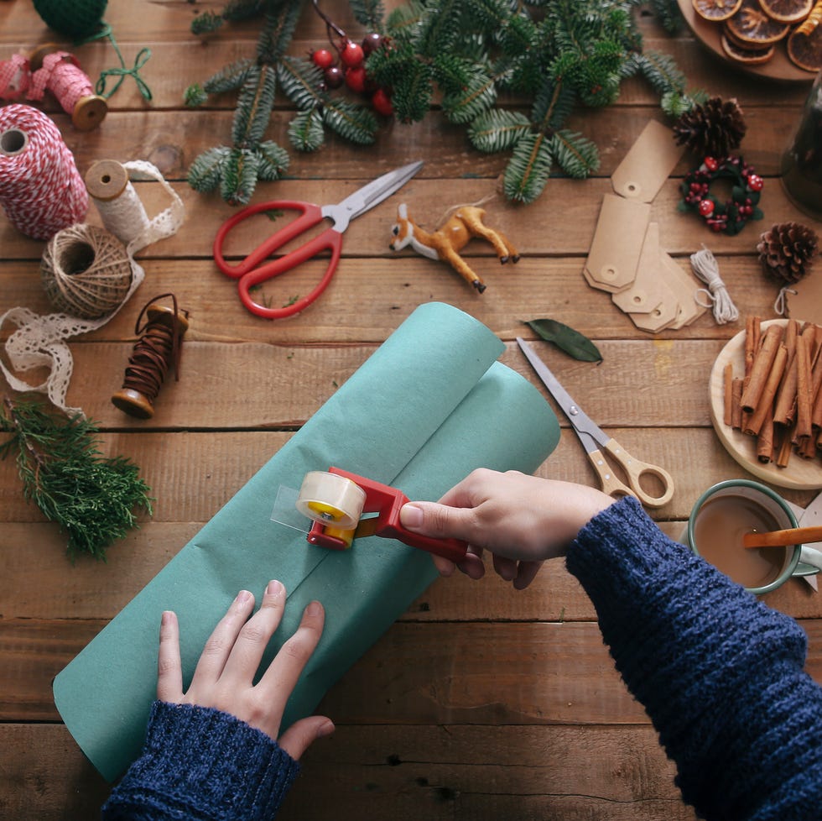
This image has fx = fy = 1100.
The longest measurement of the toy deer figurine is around 12 centimetres.
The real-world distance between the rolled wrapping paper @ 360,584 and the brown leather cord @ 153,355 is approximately 28 centimetres.
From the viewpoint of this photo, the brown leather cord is 96 centimetres away.
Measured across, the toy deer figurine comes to 5 centimetres.
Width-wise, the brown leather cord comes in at 4 centimetres.
